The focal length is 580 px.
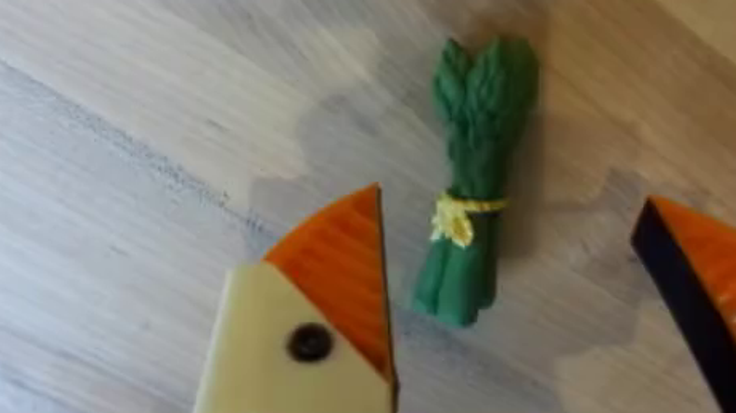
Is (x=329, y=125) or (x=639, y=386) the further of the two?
(x=639, y=386)

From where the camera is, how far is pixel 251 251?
22.0 cm

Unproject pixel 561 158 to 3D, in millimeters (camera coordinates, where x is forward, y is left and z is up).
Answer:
(217, -72, 18)

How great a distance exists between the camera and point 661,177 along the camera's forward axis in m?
0.22

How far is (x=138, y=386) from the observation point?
9.04 inches

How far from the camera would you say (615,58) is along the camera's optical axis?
21.0 cm

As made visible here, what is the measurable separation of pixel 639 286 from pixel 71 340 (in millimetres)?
223

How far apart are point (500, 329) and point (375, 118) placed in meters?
0.10

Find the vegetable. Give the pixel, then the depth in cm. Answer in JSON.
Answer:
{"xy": [473, 174], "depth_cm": 19.1}

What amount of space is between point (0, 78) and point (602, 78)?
214 millimetres

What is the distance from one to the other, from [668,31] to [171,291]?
0.676 feet

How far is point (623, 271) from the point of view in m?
0.23

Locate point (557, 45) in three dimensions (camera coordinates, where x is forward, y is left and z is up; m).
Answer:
(0.208, -0.068, 0.057)

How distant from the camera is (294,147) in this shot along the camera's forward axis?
0.698 ft

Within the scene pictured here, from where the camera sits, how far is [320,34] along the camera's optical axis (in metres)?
0.21

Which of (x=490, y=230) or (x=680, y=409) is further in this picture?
(x=680, y=409)

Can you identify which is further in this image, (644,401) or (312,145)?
(644,401)

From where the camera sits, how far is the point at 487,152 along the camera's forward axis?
0.617ft
